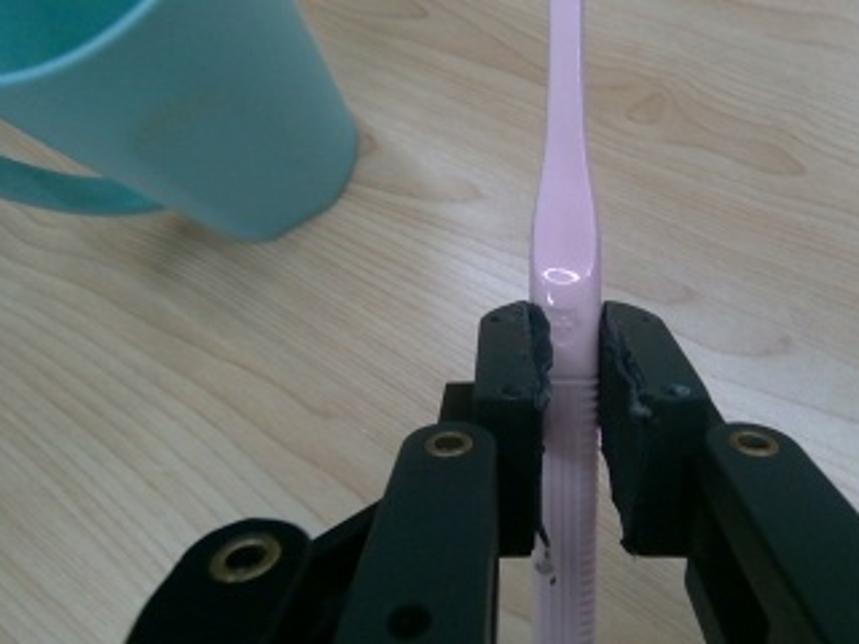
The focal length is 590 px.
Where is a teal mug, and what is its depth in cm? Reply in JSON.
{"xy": [165, 108], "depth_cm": 14.8}
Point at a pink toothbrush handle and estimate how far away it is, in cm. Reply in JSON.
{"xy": [565, 242], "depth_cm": 9.5}
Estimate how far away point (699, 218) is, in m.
0.199
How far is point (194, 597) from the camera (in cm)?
5.2
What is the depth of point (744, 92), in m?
0.210
